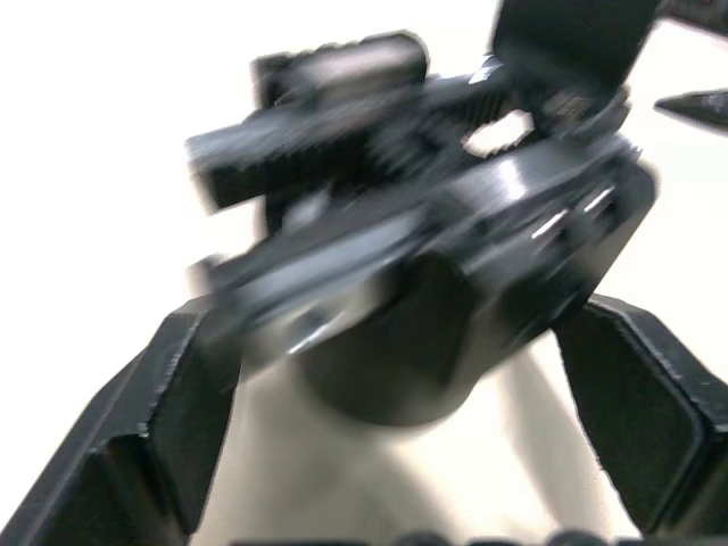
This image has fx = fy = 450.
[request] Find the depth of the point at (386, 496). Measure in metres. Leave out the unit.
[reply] 0.09
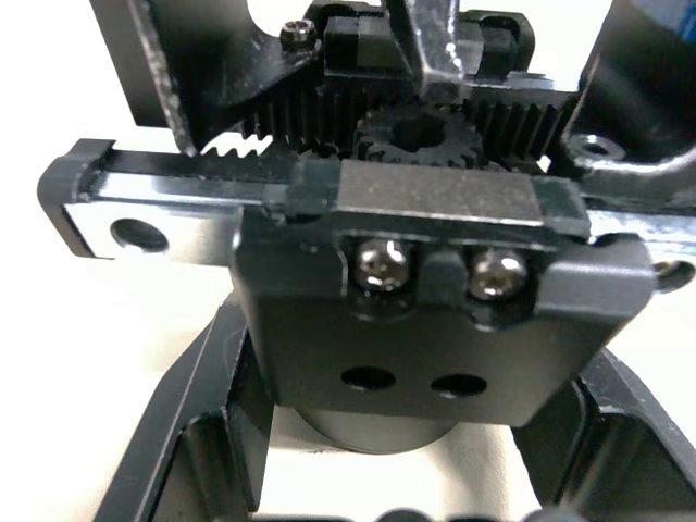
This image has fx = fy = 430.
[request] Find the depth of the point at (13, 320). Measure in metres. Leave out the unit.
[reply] 0.10
